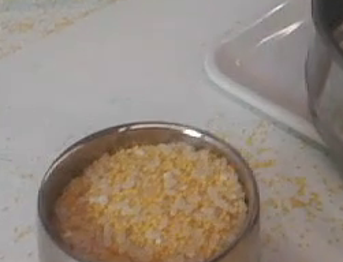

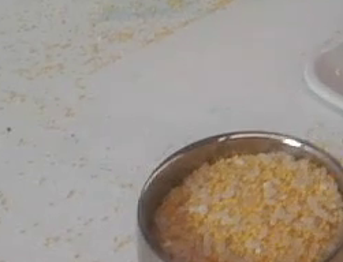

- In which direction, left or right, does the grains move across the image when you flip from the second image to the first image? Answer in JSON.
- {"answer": "left"}
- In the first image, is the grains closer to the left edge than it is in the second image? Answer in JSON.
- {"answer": "yes"}
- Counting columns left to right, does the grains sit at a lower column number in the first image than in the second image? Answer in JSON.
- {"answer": "yes"}
